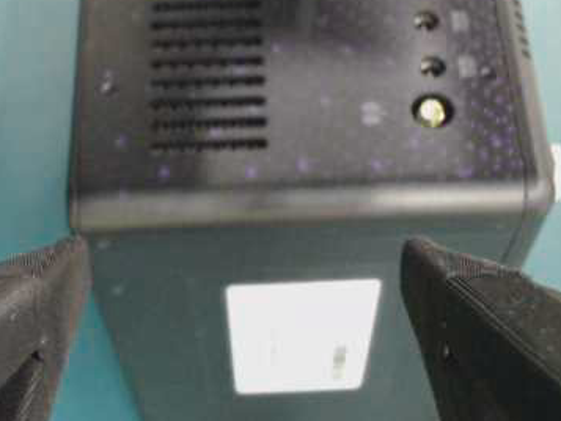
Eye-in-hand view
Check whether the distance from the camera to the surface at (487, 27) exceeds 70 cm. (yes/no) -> No.
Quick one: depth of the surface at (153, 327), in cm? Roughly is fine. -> 30
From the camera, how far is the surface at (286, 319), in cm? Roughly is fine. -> 30
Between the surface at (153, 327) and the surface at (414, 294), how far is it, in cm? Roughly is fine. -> 15
